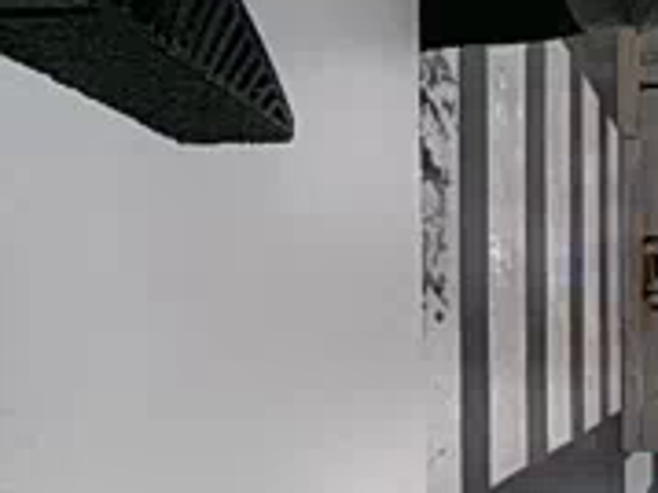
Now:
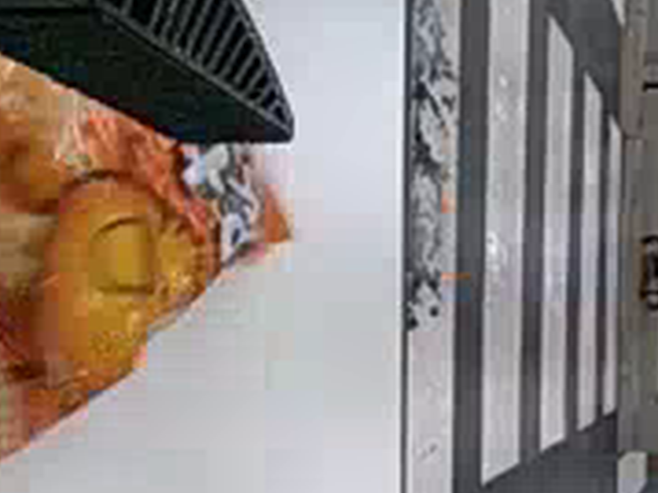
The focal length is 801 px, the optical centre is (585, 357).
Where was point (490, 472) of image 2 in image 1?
[499, 475]
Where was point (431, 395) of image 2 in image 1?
[439, 399]
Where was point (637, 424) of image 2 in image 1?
[643, 424]
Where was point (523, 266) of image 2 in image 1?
[527, 268]
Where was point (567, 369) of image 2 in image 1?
[572, 370]
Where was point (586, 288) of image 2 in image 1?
[589, 289]
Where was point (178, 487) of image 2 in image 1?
[213, 484]
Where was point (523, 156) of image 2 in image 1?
[524, 158]
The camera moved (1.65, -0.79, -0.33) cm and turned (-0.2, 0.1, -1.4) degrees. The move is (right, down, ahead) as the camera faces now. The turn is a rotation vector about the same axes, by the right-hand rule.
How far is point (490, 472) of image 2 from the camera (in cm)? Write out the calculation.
Same point in image 1: (499, 475)
Lens distortion: small
With the camera's turn undone = (499, 475) rotated by (0.2, -0.1, 1.4) degrees = (495, 470)
Shift in x = 495 − 490 = 5 px, too small to triangulate
Depth by eye ≈ 330.1 cm
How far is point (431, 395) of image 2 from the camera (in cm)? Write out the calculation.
Same point in image 1: (439, 399)
Lens distortion: small
With the camera's turn undone = (439, 399) rotated by (0.2, -0.1, 1.4) degrees = (437, 393)
Shift in x = 437 − 431 = 6 px, too small to triangulate
Depth by eye ≈ 265.5 cm
